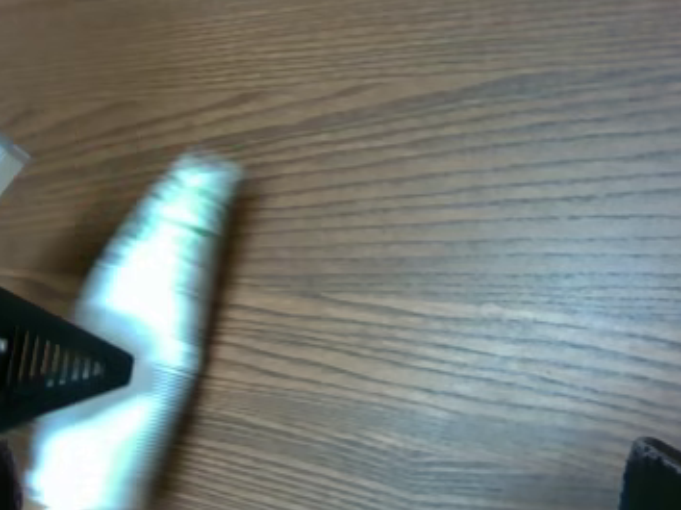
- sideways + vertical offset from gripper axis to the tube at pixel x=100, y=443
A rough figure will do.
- Move the gripper 5in to the left and 8in down.
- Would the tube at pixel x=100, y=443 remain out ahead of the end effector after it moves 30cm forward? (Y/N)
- N
